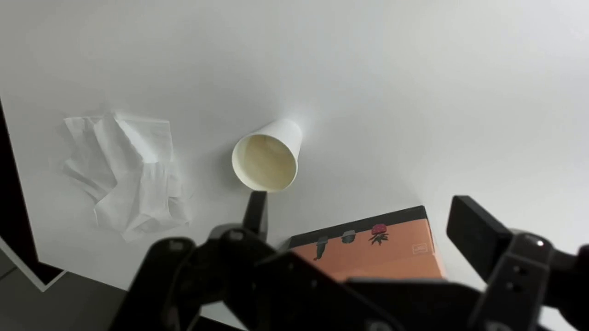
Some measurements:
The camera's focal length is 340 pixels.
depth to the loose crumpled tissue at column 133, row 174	61.7 centimeters.
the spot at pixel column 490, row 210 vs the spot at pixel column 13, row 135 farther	The spot at pixel column 13, row 135.
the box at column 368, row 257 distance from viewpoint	47.5 centimeters.
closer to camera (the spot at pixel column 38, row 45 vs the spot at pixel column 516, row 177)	The spot at pixel column 516, row 177.
